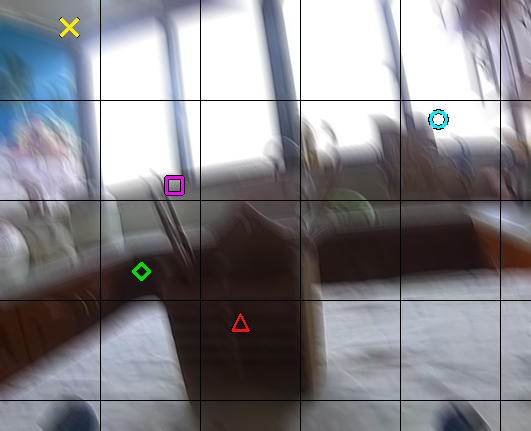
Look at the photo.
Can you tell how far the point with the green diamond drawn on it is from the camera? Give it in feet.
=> The z-distance from the camera to the point with the green diamond drawn on it is 5.8 ft.
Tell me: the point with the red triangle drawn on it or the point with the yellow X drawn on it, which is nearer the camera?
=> Of the point with the red triangle drawn on it and the point with the yellow X drawn on it, the camera is closer to the point with the red triangle drawn on it.
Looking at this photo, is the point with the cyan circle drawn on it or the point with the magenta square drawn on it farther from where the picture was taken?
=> Of the point with the cyan circle drawn on it and the point with the magenta square drawn on it, the one farther from the camera is the point with the magenta square drawn on it.
